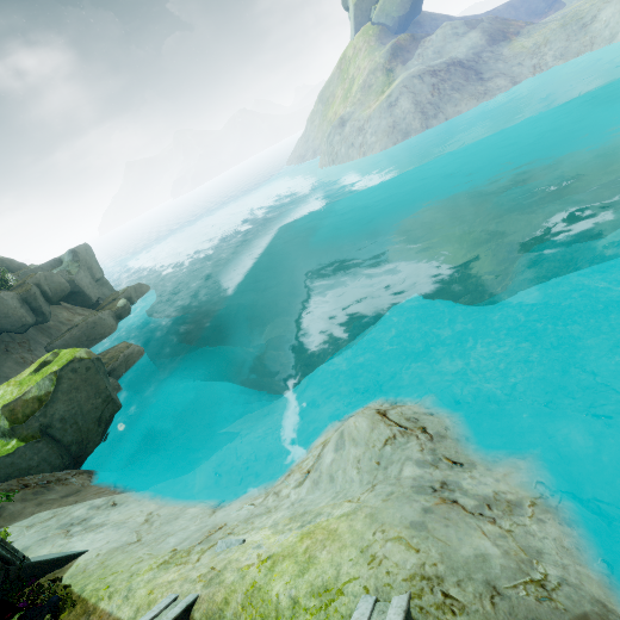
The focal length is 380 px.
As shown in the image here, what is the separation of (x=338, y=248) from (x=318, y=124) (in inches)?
1534

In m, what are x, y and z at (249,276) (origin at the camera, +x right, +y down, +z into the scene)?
(-6.80, -3.79, 42.63)

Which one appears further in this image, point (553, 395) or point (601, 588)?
point (553, 395)

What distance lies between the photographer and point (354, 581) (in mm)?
3962

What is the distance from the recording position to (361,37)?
180ft

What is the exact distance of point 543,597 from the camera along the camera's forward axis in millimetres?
3688

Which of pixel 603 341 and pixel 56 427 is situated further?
pixel 56 427

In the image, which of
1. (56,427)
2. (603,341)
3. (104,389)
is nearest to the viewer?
(603,341)

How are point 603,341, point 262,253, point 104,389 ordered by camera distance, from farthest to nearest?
point 262,253
point 104,389
point 603,341

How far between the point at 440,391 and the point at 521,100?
32901mm

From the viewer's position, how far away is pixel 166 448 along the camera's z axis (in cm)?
1170

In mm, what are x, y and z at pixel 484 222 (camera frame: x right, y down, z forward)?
(11220, -5634, 25103)

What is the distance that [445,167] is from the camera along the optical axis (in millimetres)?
29927

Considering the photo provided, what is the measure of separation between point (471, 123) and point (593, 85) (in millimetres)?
8314

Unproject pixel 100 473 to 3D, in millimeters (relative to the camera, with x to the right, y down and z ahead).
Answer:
(-6003, 4699, 10649)

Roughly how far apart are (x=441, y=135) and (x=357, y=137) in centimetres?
913

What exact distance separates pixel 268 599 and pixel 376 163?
35936 millimetres

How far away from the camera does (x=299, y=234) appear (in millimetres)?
41904

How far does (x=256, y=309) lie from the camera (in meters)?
35.1

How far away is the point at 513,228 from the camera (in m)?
23.1

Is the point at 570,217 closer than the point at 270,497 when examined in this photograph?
No

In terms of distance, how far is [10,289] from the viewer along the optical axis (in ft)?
77.9

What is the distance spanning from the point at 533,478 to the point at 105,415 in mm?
11356
